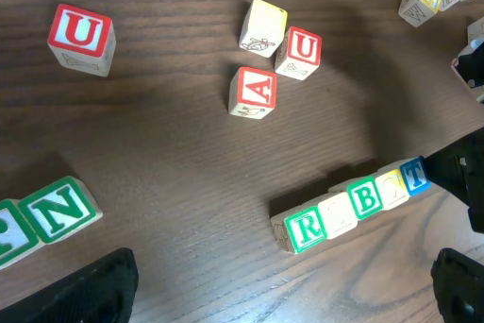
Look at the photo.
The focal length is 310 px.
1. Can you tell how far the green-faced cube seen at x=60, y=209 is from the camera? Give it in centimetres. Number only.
17
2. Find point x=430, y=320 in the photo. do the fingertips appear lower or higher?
higher
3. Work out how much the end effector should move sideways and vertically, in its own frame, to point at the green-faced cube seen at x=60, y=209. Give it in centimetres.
left: 13 / down: 3
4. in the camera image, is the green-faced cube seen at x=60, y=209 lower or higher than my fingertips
higher
